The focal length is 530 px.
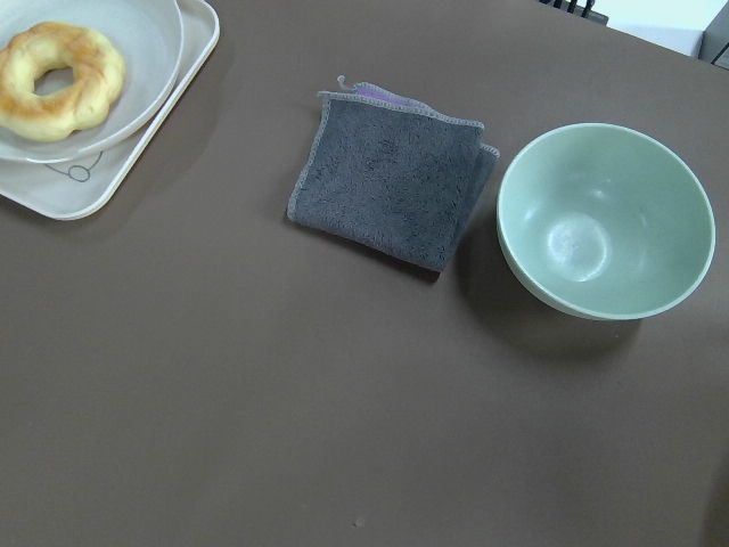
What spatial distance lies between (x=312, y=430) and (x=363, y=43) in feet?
1.03

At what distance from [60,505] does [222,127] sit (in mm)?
287

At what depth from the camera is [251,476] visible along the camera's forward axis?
0.34 meters

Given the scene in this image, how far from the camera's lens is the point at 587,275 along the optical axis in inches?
14.45

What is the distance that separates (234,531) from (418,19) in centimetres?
41.6

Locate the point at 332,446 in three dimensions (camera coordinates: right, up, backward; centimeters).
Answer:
(-2.2, -11.3, -34.0)

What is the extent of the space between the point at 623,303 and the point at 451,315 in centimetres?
11.0

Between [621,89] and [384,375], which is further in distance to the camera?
[621,89]

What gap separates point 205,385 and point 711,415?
1.096 ft

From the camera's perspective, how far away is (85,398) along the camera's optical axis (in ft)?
1.15

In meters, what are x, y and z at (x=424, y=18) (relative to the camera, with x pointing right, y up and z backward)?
(0.050, 0.217, -0.451)

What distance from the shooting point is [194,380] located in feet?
1.16

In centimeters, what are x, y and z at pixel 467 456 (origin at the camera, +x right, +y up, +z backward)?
(6.5, -11.8, -33.7)

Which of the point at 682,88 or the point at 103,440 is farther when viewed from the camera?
the point at 682,88

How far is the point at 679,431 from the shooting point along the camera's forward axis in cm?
34.0

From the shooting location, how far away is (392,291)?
37.4 centimetres

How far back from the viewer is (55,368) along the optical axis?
14.10 inches

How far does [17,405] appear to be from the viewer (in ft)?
1.15

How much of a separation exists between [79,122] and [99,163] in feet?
0.11

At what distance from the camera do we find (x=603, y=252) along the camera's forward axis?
37.1 centimetres

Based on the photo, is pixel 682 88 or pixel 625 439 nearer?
pixel 625 439

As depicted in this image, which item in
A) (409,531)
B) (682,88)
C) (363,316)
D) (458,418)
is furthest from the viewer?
(682,88)

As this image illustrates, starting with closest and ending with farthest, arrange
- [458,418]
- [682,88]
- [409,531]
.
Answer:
[409,531] → [458,418] → [682,88]
